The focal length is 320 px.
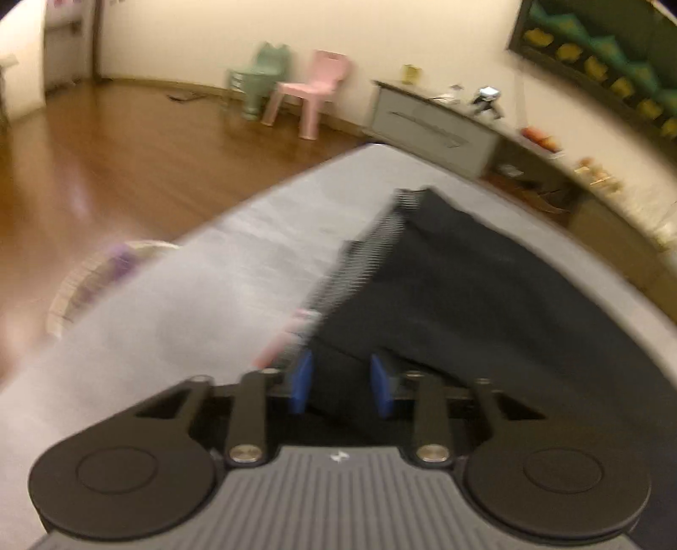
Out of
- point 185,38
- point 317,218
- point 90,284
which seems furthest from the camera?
point 185,38

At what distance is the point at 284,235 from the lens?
285 millimetres

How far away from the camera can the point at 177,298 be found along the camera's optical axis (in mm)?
209

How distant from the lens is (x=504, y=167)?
1.38 m

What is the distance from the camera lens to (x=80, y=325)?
6.59 inches

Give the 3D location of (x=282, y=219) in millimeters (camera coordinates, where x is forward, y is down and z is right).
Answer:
(301, -67, -57)

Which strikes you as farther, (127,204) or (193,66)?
(193,66)

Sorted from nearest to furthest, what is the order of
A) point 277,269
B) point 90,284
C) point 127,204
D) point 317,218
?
point 277,269 < point 317,218 < point 90,284 < point 127,204

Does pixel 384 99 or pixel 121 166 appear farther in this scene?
pixel 384 99

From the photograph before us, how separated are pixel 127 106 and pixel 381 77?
184.3 centimetres

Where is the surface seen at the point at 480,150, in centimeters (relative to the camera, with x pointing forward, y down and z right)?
(125.4, -62.9, 63.9)

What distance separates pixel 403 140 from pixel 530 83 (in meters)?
0.80

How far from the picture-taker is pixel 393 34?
1.38 m

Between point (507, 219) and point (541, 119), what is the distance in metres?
1.40

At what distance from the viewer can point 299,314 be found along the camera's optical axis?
0.23m

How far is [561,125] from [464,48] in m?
0.65

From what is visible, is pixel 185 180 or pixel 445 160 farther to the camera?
pixel 445 160

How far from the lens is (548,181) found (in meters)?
1.31

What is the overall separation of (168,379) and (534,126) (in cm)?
184.5

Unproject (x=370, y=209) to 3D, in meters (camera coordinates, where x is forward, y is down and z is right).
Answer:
(0.350, -0.089, 0.033)

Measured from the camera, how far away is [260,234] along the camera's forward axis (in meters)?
0.28

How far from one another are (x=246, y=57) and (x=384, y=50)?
1.14 m

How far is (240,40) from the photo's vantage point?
5.949 ft
